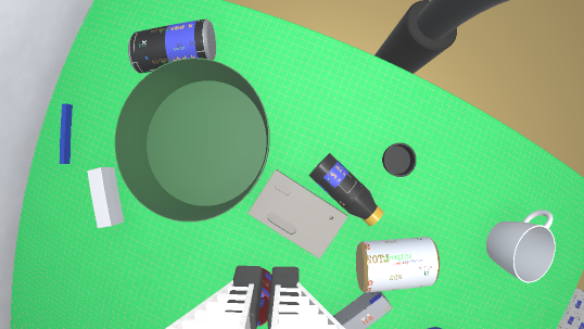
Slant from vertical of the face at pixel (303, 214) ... 90°
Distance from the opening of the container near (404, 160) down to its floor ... 16 mm
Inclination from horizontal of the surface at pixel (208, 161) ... 0°
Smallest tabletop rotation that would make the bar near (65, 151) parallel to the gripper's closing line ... 90°
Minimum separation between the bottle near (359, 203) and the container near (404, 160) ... 40 mm
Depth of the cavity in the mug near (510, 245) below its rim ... 92 mm
